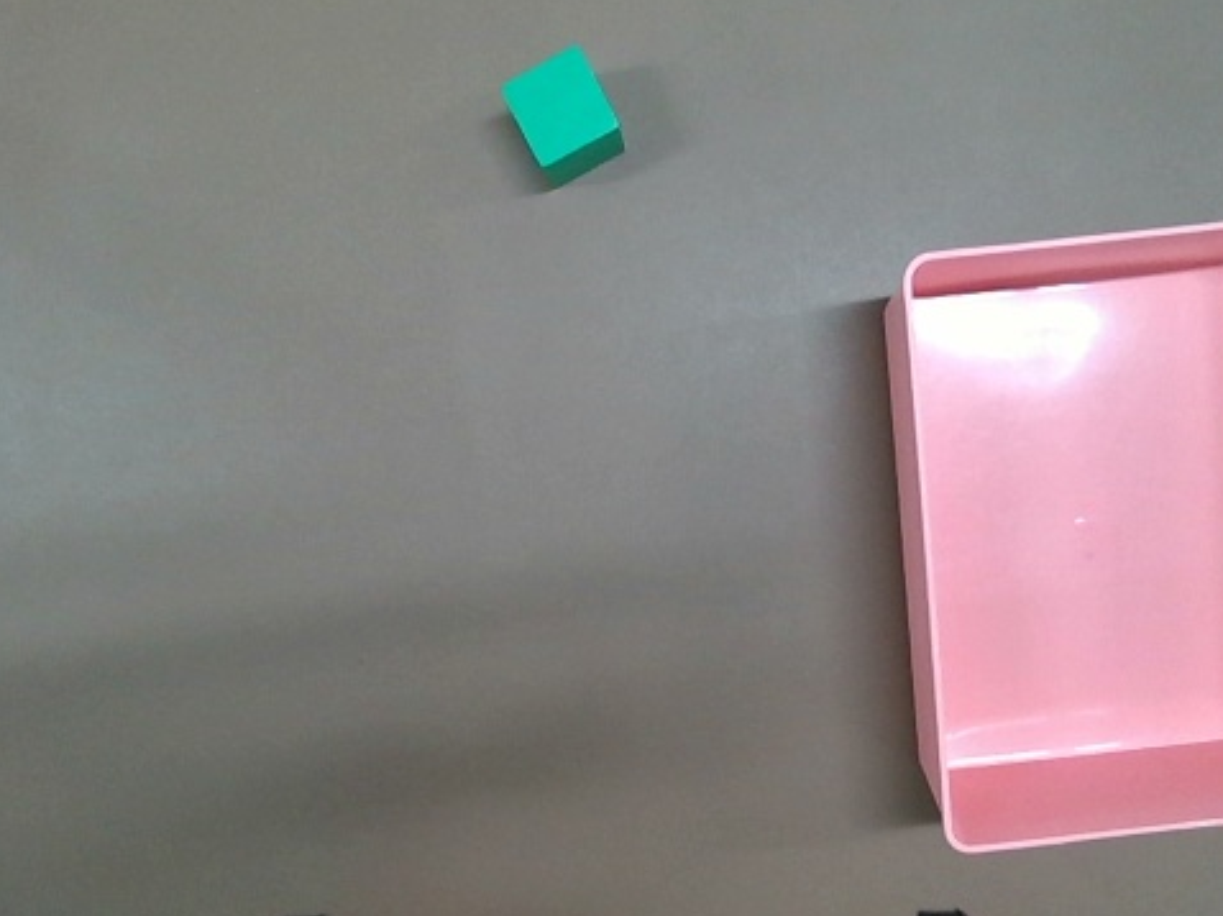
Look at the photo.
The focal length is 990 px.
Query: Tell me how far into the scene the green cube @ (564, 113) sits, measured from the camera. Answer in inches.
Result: approx. 20.9 in
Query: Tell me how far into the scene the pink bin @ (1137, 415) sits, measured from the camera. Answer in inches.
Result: approx. 23.8 in
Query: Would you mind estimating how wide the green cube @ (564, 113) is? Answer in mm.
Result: approx. 48 mm
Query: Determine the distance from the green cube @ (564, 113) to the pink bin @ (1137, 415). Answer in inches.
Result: approx. 15.0 in
